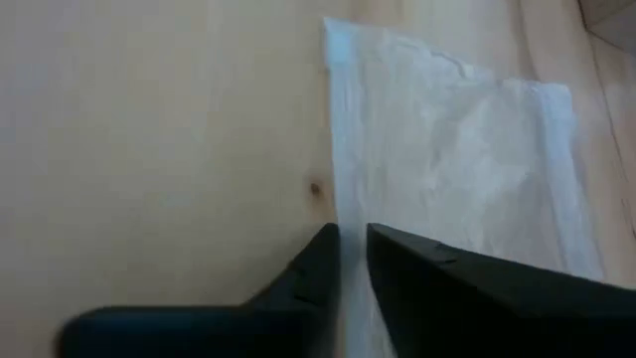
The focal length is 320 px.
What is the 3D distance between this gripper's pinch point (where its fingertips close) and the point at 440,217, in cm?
3.5

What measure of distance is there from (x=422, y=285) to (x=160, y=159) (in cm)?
6.9

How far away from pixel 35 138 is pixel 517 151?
172 mm

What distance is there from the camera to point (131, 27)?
8.5cm

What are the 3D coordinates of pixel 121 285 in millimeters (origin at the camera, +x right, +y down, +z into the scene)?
(-45, 24, 72)

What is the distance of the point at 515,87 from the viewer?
0.518 feet

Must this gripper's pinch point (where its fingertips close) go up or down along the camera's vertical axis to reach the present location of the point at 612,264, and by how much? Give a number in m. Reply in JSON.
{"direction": "down", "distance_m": 0.024}

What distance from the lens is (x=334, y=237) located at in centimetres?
9.3

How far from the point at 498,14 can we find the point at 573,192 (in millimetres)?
100

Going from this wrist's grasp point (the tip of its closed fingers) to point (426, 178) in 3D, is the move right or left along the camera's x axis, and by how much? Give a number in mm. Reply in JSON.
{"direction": "right", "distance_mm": 29}

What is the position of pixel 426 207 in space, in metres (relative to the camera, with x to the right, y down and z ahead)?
(0.038, 0.009, 0.116)

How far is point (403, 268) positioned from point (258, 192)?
44 mm

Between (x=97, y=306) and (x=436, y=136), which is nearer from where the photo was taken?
(x=97, y=306)

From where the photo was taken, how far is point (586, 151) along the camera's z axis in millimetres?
176

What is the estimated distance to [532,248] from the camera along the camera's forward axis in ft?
0.45

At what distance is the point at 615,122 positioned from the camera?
0.662 ft

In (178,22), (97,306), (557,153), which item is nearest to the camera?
(97,306)

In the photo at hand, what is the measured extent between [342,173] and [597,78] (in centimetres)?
20.9

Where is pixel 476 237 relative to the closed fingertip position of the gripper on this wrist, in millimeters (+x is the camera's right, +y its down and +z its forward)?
(50, 3, 15)

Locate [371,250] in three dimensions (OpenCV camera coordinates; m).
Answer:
(0.015, 0.020, 0.094)

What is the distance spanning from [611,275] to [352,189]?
0.509 ft

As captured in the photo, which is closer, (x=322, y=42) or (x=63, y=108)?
(x=63, y=108)

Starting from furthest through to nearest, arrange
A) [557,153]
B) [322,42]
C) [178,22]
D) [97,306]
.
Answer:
[557,153]
[322,42]
[178,22]
[97,306]

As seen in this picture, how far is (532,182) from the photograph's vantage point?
0.15 metres

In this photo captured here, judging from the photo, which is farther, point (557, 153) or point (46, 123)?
point (557, 153)

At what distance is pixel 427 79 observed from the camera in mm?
130

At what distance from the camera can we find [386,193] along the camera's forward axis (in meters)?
0.11
